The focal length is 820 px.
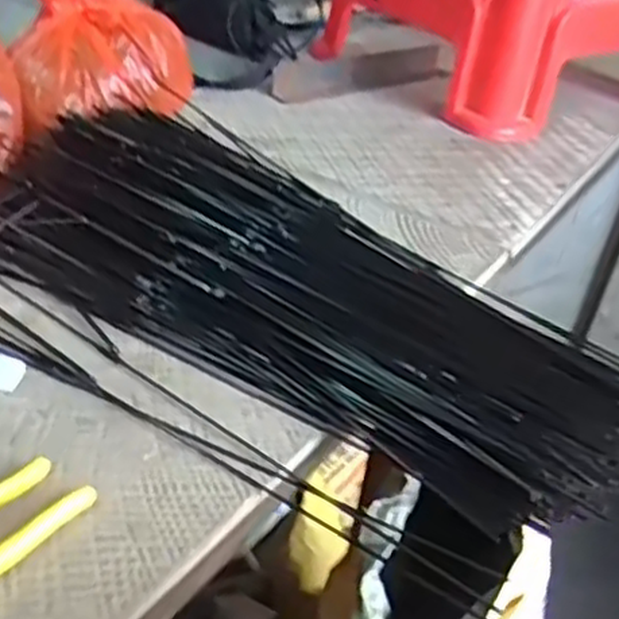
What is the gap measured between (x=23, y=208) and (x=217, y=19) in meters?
0.745

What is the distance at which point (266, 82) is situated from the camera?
1.222 meters

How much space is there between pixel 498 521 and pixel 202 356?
235 mm

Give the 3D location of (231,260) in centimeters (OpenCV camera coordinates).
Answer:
(-6.2, -3.8, 65.1)

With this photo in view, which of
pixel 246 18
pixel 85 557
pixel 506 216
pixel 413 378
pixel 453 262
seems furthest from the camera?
pixel 246 18

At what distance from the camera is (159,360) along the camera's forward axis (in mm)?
585

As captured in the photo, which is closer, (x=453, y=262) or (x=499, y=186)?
(x=453, y=262)

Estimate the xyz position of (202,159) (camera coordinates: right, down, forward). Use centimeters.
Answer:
(-9.6, -13.3, 75.1)

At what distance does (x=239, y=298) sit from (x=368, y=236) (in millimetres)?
137

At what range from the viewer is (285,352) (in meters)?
0.578

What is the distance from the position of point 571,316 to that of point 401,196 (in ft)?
3.368

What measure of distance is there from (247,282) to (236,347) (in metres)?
0.068

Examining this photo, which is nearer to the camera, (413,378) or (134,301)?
(413,378)

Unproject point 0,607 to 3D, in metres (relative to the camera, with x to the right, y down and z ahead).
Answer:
(-0.153, 0.147, 0.384)

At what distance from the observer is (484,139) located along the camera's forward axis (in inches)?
42.24

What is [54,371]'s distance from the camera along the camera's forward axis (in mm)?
555

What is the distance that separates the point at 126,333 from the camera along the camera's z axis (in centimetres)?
60.5

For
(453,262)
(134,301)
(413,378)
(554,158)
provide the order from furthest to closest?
(554,158) → (453,262) → (134,301) → (413,378)

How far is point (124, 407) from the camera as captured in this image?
0.532 m

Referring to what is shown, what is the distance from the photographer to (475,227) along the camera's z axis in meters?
0.880

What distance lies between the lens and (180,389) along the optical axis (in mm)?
557

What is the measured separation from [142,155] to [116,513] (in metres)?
0.379
